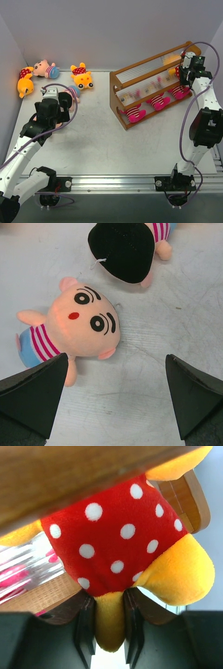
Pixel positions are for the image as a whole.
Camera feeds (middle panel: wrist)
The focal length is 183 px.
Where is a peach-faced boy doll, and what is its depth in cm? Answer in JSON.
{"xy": [85, 323], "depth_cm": 24.7}
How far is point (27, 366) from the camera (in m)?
0.281
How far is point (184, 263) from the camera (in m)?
0.353
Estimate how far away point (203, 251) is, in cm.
35.4
